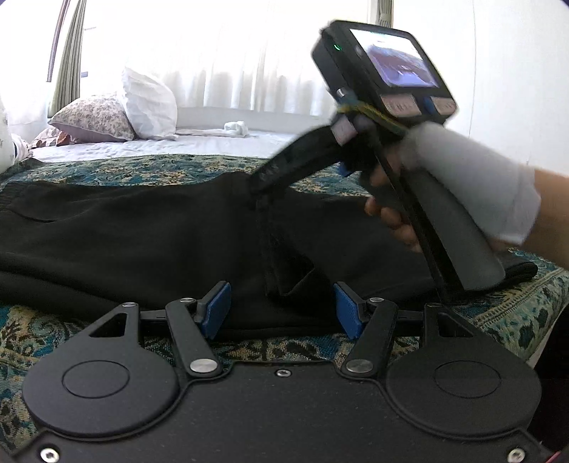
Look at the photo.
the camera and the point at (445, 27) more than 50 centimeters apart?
yes
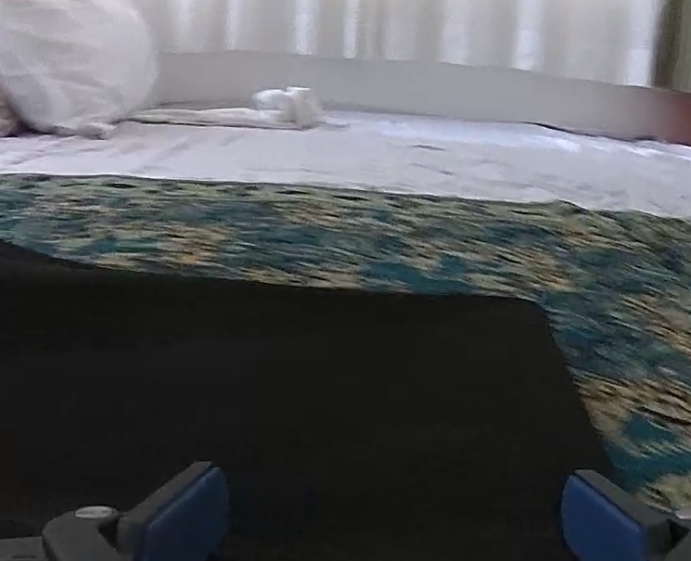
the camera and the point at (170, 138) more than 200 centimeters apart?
no
